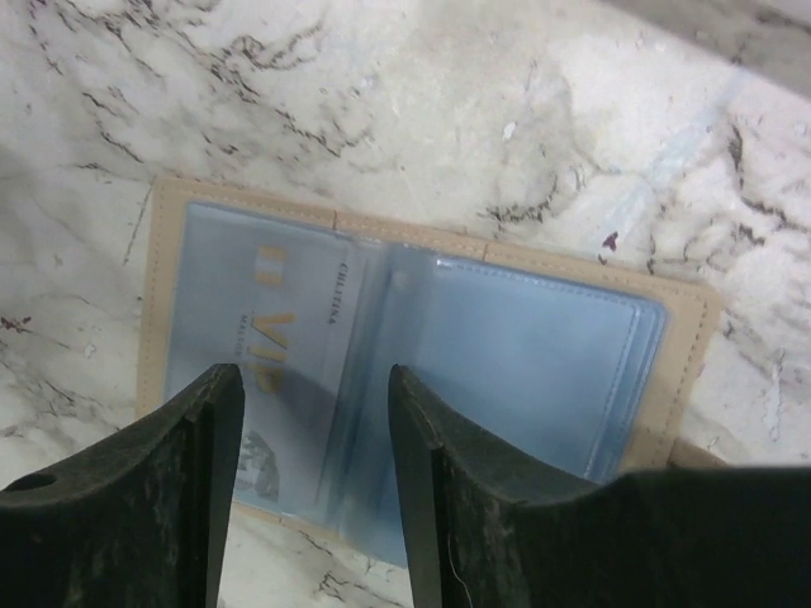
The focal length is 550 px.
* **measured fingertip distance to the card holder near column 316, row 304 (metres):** 0.024
